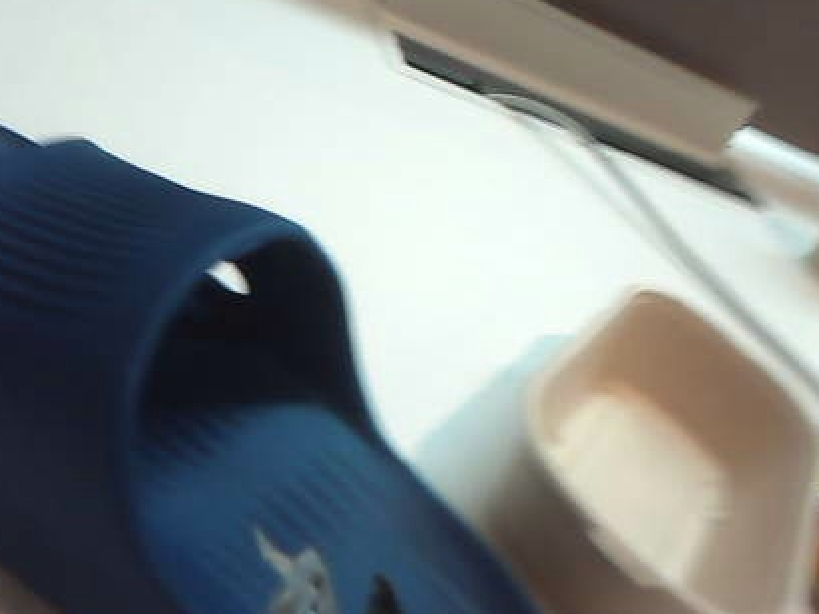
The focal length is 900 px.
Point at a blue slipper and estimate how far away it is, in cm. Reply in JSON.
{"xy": [54, 383], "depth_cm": 20.3}
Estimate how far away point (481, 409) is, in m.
0.37
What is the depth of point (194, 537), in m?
0.23
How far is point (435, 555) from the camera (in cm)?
26.5
